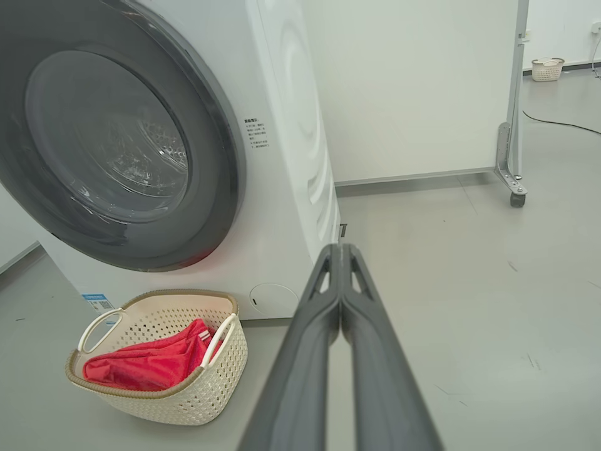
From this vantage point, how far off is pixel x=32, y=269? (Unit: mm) Roughly 1359 mm.
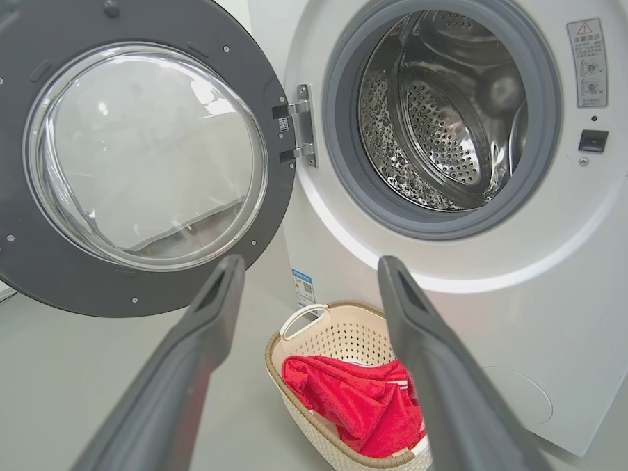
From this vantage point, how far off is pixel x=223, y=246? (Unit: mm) Roughly 538 mm.
